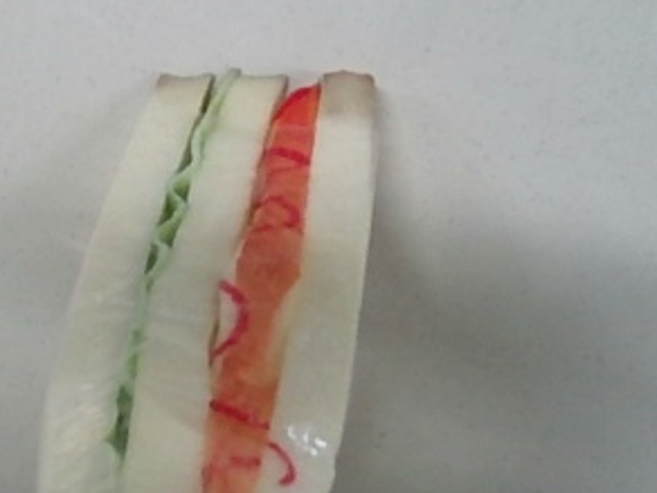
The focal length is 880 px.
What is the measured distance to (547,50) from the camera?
0.628ft

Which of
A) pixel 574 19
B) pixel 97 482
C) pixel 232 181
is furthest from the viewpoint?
pixel 574 19

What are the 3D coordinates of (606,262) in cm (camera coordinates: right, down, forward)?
(6.1, 0.4, 20.0)

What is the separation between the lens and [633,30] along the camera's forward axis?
7.51 inches

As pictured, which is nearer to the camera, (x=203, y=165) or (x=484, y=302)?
(x=203, y=165)

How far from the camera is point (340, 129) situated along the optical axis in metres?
0.170

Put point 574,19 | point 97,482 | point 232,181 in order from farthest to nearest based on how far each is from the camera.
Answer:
point 574,19 > point 232,181 > point 97,482

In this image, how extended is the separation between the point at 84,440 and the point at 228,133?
0.069 m

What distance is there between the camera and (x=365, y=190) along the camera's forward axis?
0.520ft

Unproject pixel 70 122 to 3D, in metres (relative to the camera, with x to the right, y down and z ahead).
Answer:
(-0.058, -0.028, 0.192)

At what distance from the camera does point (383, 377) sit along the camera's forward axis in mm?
204

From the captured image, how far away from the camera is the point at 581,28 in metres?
0.191

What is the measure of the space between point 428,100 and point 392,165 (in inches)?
0.62

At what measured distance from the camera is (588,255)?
199mm

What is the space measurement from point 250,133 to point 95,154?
0.046 meters

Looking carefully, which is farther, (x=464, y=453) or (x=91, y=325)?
(x=464, y=453)

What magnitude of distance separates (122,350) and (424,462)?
0.328 ft

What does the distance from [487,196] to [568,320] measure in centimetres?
3.4

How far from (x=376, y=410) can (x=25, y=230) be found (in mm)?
92

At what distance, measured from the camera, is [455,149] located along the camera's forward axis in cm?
19.5

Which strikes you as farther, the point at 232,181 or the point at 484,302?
the point at 484,302

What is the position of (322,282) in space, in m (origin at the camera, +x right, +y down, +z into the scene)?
(-0.001, 0.006, 0.143)

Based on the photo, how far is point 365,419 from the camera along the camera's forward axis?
20.6cm
